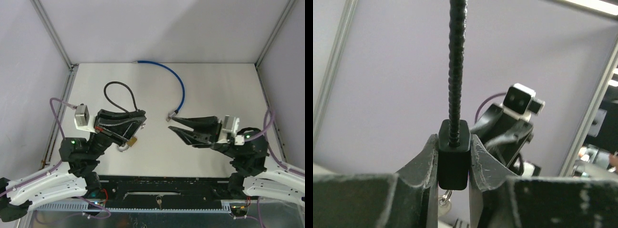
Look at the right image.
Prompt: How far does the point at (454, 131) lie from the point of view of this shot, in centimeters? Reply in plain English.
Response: It's about 11.1 centimetres away.

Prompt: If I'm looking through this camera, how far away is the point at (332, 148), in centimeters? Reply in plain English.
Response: 89.1 centimetres.

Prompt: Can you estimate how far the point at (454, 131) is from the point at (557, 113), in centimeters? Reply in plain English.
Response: 74.9 centimetres

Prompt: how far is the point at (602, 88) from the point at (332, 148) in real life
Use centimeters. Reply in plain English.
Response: About 111.0 centimetres.

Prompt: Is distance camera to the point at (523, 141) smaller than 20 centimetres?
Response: nope

